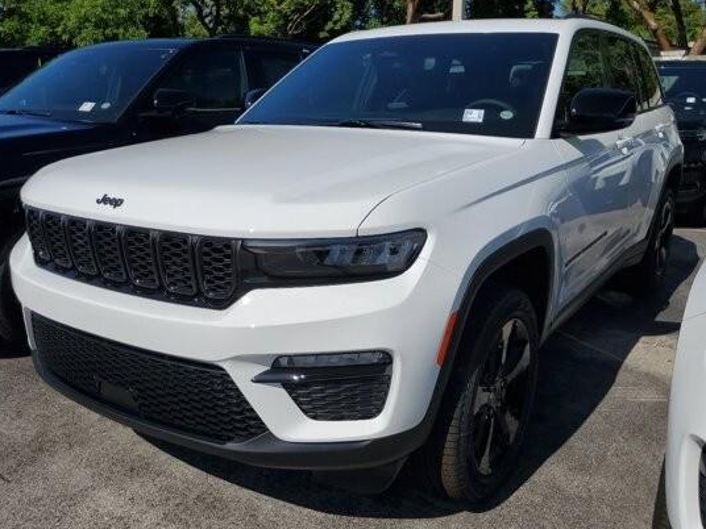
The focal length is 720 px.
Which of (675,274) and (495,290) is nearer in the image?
(495,290)

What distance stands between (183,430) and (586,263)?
204cm

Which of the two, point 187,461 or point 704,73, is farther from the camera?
point 704,73

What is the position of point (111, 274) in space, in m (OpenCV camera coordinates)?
(-0.79, 0.03, 2.34)

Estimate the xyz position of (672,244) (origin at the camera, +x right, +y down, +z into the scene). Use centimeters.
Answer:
(304, -19, 685)

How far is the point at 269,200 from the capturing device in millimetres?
2063

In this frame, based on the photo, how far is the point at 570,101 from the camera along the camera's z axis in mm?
3051

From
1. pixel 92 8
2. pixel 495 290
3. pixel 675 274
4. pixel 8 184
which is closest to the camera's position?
pixel 495 290

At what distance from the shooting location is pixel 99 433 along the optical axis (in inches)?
122

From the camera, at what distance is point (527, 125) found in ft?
9.71

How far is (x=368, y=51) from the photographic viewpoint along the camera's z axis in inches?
149

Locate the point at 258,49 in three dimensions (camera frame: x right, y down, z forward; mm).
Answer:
(-739, -1689, 5632)

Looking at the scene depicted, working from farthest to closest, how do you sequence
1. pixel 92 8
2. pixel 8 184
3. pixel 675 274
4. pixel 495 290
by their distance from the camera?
pixel 92 8
pixel 675 274
pixel 8 184
pixel 495 290

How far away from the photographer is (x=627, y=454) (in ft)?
9.85

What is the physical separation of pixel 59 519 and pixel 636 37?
4.48 m

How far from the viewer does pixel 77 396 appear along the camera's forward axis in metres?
2.50

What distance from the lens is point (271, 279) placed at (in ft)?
6.72

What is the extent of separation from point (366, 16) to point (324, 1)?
174cm

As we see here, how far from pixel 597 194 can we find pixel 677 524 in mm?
1837

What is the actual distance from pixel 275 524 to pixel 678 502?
1.35m

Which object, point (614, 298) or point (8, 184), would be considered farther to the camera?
point (614, 298)

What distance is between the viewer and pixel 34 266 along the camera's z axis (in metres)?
2.68

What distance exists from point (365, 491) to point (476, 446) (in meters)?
0.48
